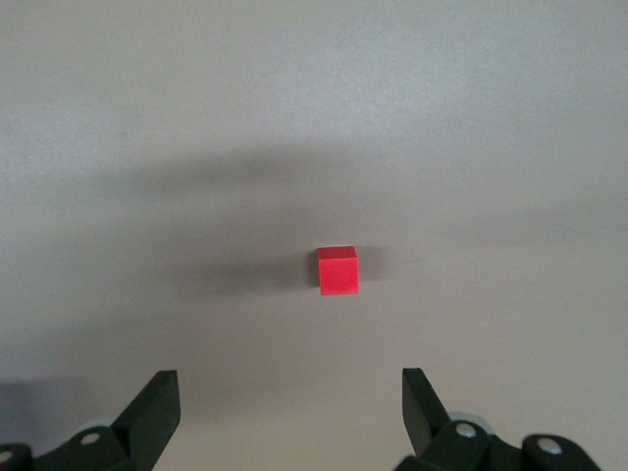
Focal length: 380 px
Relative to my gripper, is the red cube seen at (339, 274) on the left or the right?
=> Right
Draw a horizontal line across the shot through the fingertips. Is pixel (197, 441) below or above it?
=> Below
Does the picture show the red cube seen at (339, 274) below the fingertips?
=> No
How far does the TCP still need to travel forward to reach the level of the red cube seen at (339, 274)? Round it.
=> 18 centimeters
